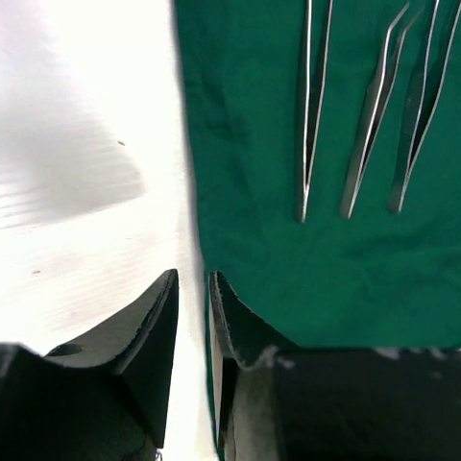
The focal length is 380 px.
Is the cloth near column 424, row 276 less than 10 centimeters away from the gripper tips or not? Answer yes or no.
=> no
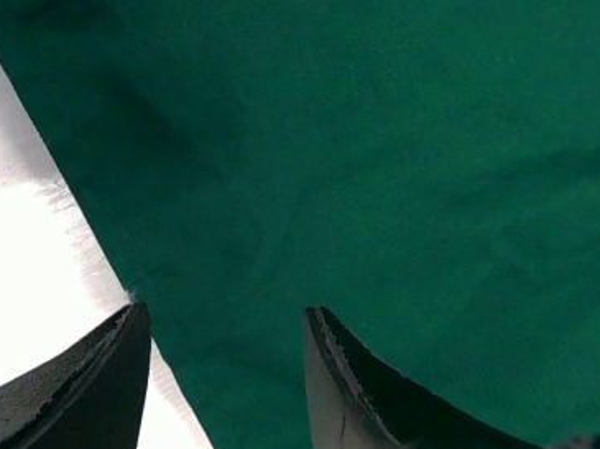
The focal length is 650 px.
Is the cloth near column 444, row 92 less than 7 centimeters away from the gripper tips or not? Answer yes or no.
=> no
